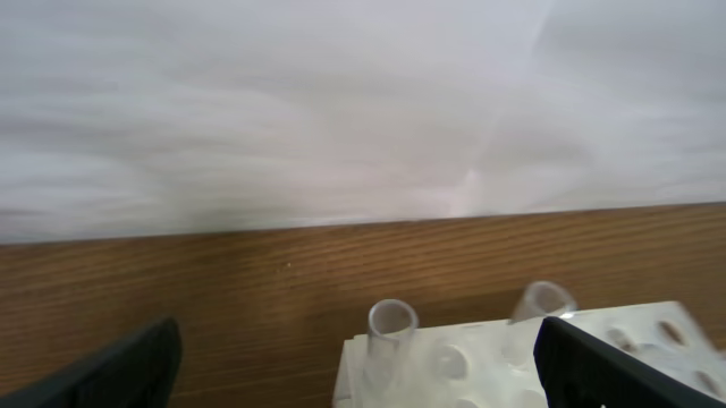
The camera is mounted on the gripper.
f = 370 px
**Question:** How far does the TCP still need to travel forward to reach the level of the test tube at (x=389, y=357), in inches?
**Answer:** 1.7

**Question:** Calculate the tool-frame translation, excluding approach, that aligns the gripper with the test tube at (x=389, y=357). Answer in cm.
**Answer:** right by 1.2; down by 5.7

